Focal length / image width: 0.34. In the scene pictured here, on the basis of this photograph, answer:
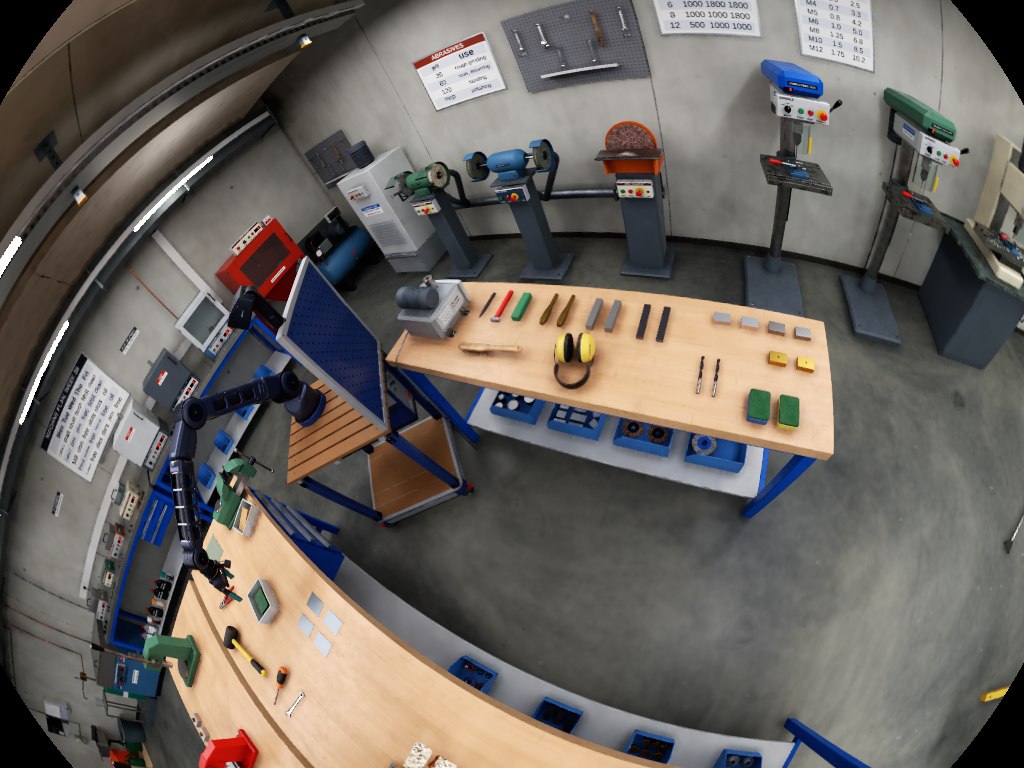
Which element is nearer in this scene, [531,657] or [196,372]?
[531,657]

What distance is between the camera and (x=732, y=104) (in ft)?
4.679

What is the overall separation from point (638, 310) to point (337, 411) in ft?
4.423

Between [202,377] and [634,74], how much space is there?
443.1 cm

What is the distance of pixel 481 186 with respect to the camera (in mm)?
2959

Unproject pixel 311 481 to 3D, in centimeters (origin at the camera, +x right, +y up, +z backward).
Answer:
(-95.3, -46.3, -144.0)

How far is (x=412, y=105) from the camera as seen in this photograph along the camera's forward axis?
2.348 meters

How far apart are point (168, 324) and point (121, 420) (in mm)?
1150

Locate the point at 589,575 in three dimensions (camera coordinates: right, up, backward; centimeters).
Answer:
(37.5, -92.7, -150.0)

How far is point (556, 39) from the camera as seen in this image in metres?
1.514

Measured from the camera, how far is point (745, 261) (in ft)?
7.082

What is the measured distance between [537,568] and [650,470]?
743 millimetres

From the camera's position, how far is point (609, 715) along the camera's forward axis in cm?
94.9

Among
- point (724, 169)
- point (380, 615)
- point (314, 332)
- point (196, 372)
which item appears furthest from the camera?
point (196, 372)

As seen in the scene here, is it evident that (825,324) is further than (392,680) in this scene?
Yes

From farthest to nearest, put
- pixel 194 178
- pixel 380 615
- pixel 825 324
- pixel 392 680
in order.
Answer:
pixel 194 178 → pixel 825 324 → pixel 380 615 → pixel 392 680

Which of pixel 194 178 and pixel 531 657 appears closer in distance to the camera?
pixel 531 657

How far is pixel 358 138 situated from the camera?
283.5 cm

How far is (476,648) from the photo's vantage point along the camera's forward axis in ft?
4.250

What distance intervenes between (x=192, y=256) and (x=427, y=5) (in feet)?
10.996

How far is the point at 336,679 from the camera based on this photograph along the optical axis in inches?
29.12

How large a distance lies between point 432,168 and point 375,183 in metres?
0.699

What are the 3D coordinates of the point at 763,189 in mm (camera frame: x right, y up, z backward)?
(1816, 1404, -1804)
